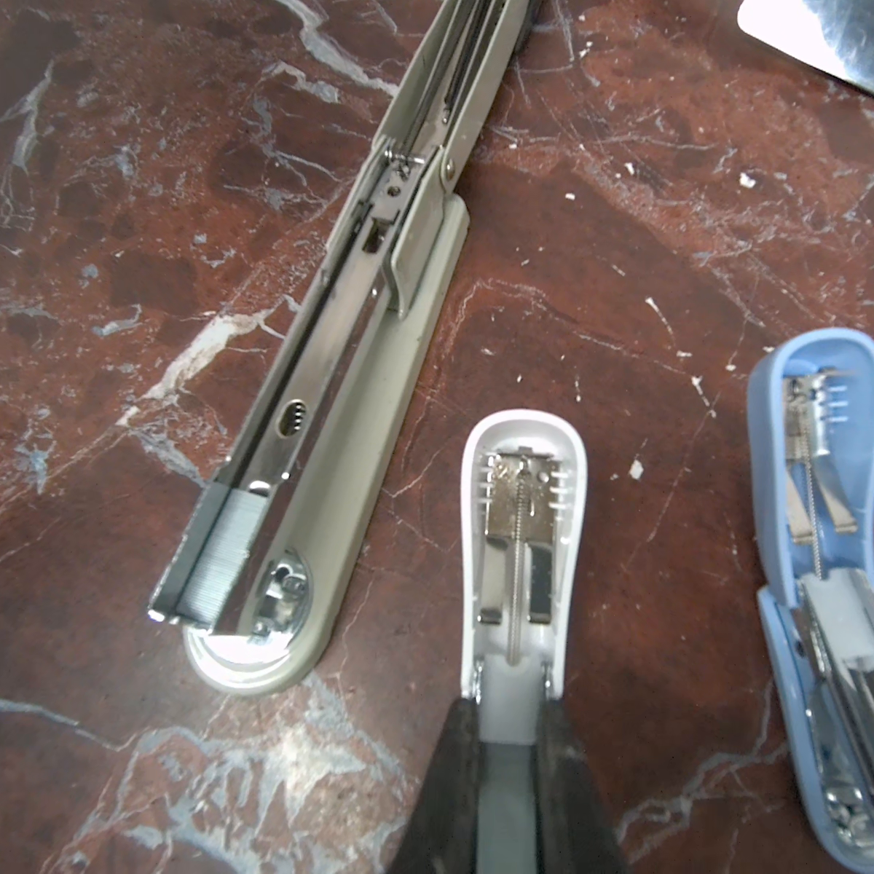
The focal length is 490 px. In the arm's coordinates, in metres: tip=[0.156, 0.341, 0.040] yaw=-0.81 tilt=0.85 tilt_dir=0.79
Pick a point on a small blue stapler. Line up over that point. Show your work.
Small blue stapler: pixel (826, 532)
Spot straight below the gripper: (497, 715)
Gap right in the image ≈ 0.080 m
Gap up in the image ≈ 0.036 m
Image right, in the arm's axes = (cos(yaw), sin(yaw)) = (cos(-0.81), sin(-0.81)) = (0.689, -0.724)
Image up, in the arm's axes = (-sin(yaw), cos(yaw)) = (0.724, 0.689)
Move = gap right × image right + gap up × image up = 0.080 × (0.689, -0.724) + 0.036 × (0.724, 0.689) = (0.081, -0.033) m
Target = tip + move = (0.156, 0.341) + (0.081, -0.033) = (0.237, 0.308) m
Distance to move = √(0.081² + (-0.033)²) = 0.087 m
Lined up before the move (within 0.02 m)? 0.087 ≥ 0.02, so no
